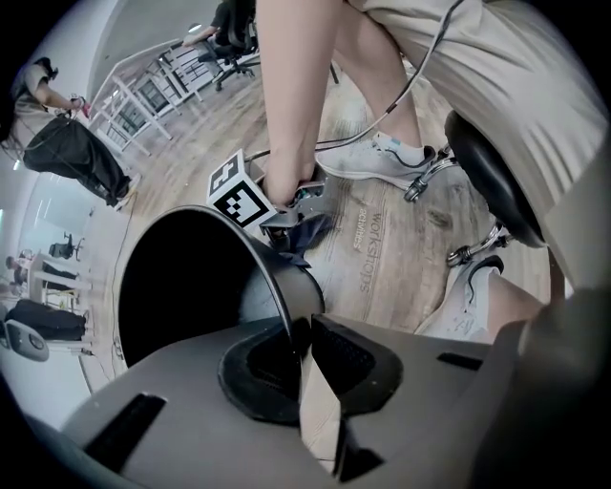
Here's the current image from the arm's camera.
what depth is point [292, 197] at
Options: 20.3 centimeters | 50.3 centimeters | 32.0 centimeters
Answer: 20.3 centimeters
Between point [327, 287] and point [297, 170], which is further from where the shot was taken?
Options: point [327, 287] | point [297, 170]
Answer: point [327, 287]
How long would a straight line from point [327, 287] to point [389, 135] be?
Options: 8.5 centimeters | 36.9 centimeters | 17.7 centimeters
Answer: 36.9 centimeters
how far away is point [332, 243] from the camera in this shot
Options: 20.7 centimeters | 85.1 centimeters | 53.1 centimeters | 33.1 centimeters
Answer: 33.1 centimeters
